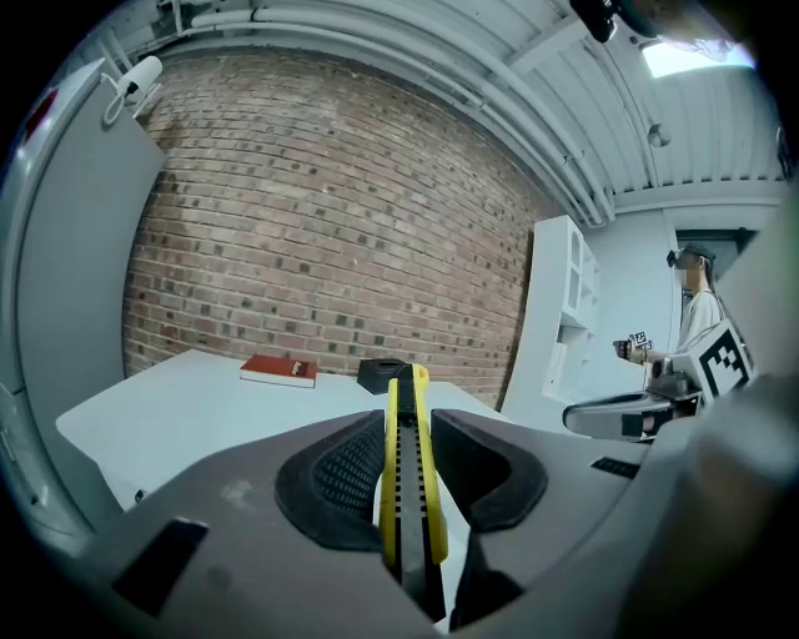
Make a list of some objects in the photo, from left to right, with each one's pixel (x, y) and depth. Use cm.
- red book: [260, 368], 50.2 cm
- black box: [375, 375], 62.9 cm
- white shelf unit: [557, 336], 133.4 cm

